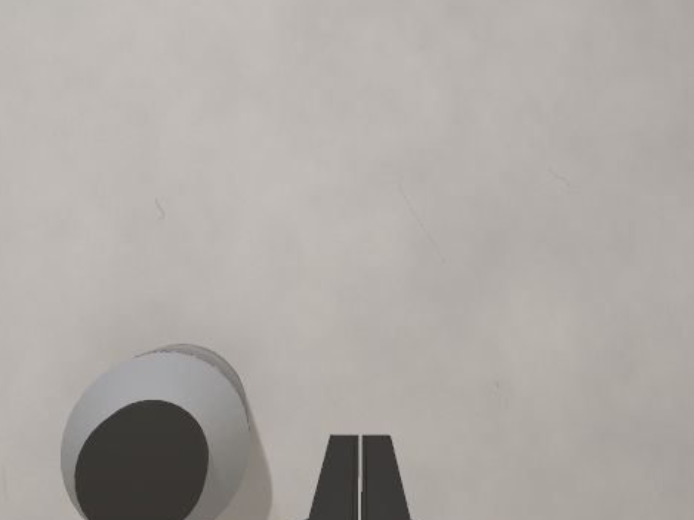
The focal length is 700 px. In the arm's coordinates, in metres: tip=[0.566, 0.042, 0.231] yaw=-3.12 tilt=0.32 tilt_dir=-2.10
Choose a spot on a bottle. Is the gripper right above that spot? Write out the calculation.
Bottle: pixel (157, 445)
Going straight down, the gripper lands at: (300, 399)
Offset right in the image ≈ -0.043 m
Offset up in the image ≈ 0.002 m
Image right, in the arm's axes = (cos(yaw), sin(yaw)) = (cos(-3.12), sin(-3.12)) = (-1.000, -0.022)
Image up, in the arm's axes = (-sin(yaw), cos(yaw)) = (0.022, -1.000)
Move = offset right × image right + offset up × image up = -0.043 × (-1.000, -0.022) + 0.002 × (0.022, -1.000) = (0.043, -0.001) m
New position = tip + move = (0.566, 0.042) + (0.043, -0.001) = (0.609, 0.041) m
Length of the move = √(0.043² + (-0.001)²) = 0.043 m
Lined up (within 0.02 m)? 0.043 ≥ 0.02, so no
